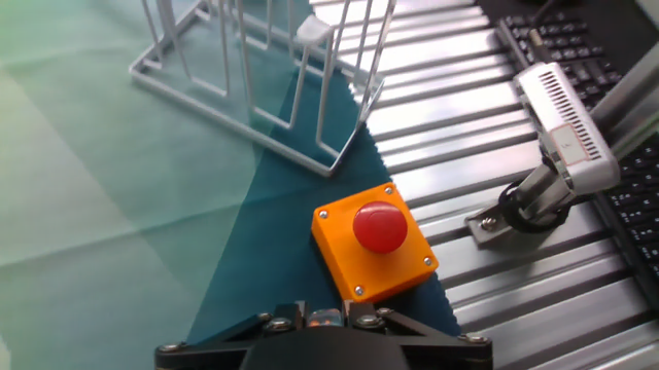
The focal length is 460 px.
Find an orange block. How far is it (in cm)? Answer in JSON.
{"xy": [381, 261], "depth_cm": 34.2}
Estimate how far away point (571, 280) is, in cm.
42.3
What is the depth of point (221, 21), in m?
0.462
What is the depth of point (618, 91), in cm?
28.9
